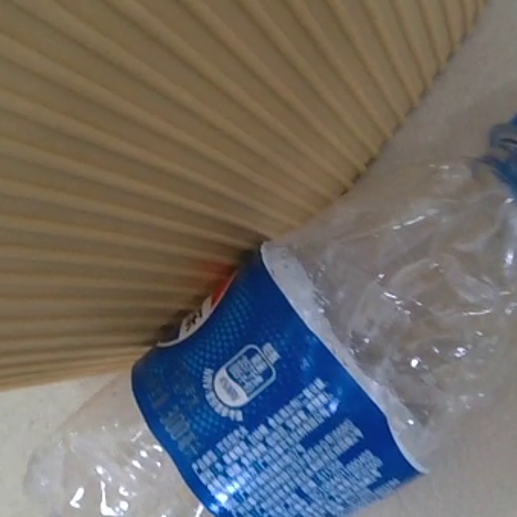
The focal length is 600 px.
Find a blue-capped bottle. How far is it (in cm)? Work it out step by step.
Pixel: (308, 391)
Endpoints: (286, 236), (429, 467)
Span in pixels = √((429 - 286)² + (467 - 236)²) = 272 px
True span ≈ 5.8 cm
Depth = focal length × true span / span in pixels = 600 × 5.8 / 272 = 12.8 cm
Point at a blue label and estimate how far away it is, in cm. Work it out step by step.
Pixel: (270, 432)
Endpoints: (187, 482), (340, 363)
Span in pixels = √((340 - 187)² + (482 - 363)²) = 194 px
True span ≈ 4.0 cm
Depth = focal length × true span / span in pixels = 600 × 4.0 / 194 = 12.4 cm
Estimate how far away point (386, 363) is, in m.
0.125
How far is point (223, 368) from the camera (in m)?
0.123
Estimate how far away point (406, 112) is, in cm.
15.4
